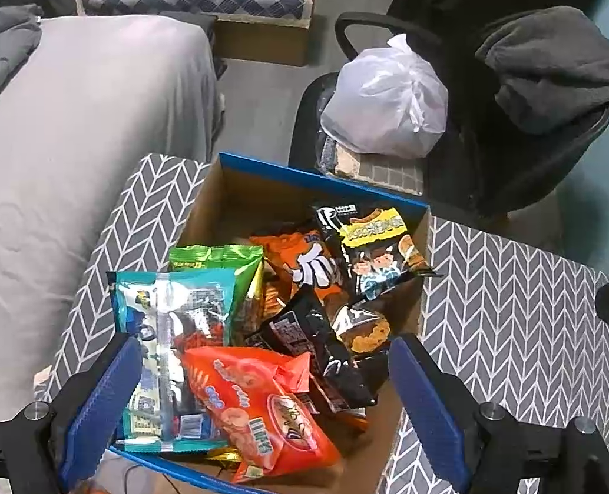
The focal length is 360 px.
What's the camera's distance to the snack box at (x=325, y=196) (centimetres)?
36.9 cm
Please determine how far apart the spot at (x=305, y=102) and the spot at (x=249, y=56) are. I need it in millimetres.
878 mm
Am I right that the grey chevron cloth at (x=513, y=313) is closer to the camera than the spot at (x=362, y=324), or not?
No
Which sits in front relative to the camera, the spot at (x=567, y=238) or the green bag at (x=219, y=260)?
The green bag at (x=219, y=260)
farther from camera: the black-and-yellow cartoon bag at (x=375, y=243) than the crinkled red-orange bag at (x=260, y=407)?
Yes
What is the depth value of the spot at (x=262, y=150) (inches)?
54.1 in
